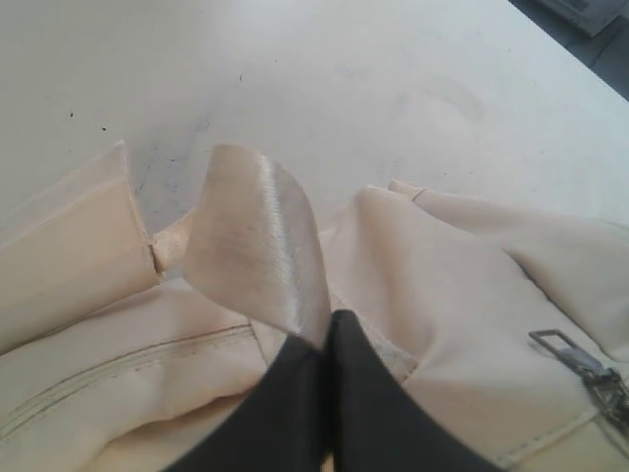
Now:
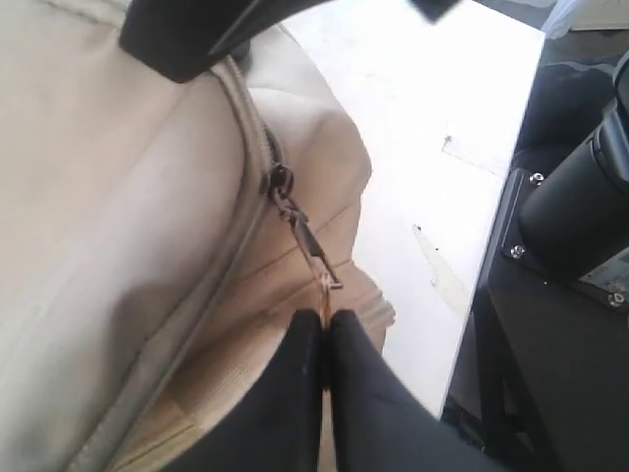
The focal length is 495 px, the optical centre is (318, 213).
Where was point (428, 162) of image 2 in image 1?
out of view
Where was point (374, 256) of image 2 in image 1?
out of view
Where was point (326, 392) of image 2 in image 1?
on the gripper
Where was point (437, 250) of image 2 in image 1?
out of view
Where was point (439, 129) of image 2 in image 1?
out of view
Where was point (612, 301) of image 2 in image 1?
out of view
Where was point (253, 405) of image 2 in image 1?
on the gripper
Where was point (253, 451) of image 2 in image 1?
on the gripper
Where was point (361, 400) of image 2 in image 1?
on the gripper
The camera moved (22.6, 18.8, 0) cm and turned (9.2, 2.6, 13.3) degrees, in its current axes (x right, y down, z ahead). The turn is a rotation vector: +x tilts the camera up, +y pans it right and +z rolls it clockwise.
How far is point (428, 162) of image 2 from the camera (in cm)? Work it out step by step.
Same point in image 1: out of view, so can't triangulate
Depth by eye ≈ 38.3 cm
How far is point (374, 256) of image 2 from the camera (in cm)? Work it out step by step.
Same point in image 1: out of view, so can't triangulate
Depth by eye ≈ 32.6 cm
